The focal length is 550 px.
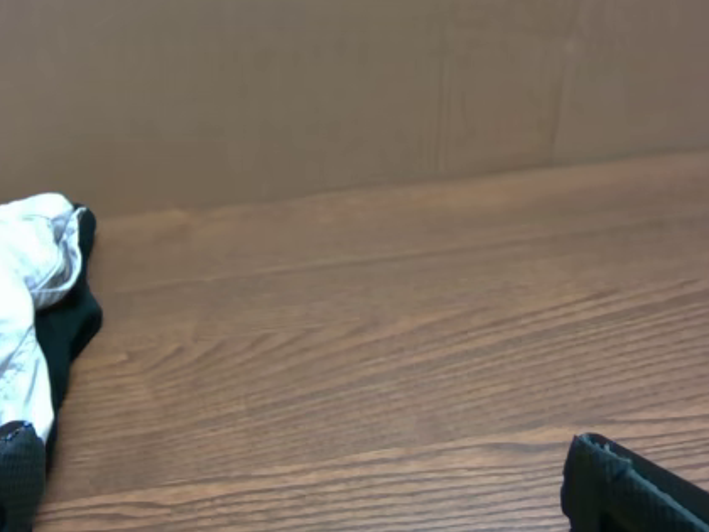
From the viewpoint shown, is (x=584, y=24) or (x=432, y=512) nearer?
(x=432, y=512)

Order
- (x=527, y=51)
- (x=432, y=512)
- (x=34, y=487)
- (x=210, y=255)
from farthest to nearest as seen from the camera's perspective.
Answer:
(x=527, y=51)
(x=210, y=255)
(x=432, y=512)
(x=34, y=487)

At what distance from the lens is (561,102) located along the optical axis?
64.3 centimetres

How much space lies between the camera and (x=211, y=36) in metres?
0.522

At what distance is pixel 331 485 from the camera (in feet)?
0.953

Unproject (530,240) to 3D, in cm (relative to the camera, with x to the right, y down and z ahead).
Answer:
(16.1, -2.4, 52.1)

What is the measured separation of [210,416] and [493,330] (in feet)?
0.680

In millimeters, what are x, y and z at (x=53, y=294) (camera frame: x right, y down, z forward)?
(-217, 21, 376)

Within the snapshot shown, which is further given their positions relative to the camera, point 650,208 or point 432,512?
point 650,208

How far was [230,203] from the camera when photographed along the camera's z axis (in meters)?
0.610

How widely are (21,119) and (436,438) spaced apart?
0.498m

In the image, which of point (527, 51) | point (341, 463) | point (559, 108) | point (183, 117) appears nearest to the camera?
point (341, 463)

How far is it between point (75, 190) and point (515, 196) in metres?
0.477

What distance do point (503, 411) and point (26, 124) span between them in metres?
0.516

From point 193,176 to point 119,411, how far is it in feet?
1.047

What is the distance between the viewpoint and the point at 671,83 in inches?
26.14

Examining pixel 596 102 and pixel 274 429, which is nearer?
pixel 274 429

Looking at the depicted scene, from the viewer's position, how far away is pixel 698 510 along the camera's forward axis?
70mm

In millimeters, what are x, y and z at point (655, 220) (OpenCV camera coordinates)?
(287, -44, 548)

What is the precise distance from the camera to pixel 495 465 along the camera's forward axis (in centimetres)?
30.2

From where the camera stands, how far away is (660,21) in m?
0.623

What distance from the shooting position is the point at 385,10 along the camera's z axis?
54.7 cm

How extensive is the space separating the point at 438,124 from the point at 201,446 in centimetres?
44.5
